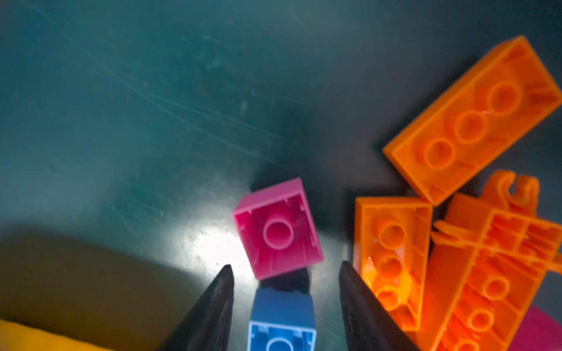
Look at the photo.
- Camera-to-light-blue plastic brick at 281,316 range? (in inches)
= 3.7
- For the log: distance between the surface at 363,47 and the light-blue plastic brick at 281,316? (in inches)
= 5.0
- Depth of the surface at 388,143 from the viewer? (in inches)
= 4.0
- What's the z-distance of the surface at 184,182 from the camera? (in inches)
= 4.2
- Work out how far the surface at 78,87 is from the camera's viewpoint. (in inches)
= 3.9
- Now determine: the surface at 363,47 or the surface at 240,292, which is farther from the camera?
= surface at 240,292
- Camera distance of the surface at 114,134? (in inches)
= 4.1
